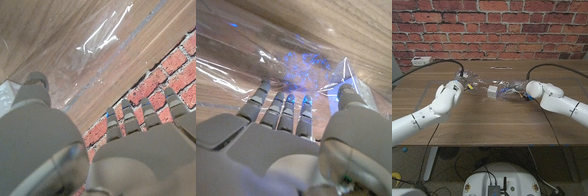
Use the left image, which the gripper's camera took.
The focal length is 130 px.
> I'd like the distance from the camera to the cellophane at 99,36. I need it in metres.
About 0.231 metres.
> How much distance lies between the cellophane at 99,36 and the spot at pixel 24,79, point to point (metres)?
Looks like 0.135 metres.
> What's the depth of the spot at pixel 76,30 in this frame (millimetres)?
I'd estimate 200 millimetres.
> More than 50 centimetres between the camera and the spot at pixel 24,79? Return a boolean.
False
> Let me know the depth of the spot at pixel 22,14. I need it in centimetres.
That's 15.3 centimetres.
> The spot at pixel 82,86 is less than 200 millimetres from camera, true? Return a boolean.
False
